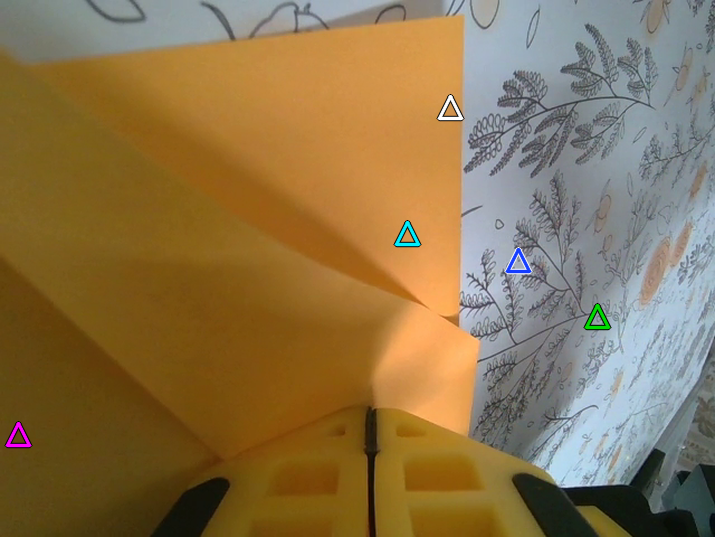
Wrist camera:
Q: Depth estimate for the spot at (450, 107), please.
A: About 8.2 cm
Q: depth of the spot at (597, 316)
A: About 18.5 cm
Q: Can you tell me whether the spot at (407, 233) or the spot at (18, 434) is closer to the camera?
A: The spot at (18, 434)
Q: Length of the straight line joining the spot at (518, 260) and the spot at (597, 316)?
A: About 8.8 cm
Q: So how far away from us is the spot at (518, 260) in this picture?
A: About 12.1 cm
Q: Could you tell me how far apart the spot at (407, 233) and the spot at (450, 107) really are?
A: About 2.5 cm
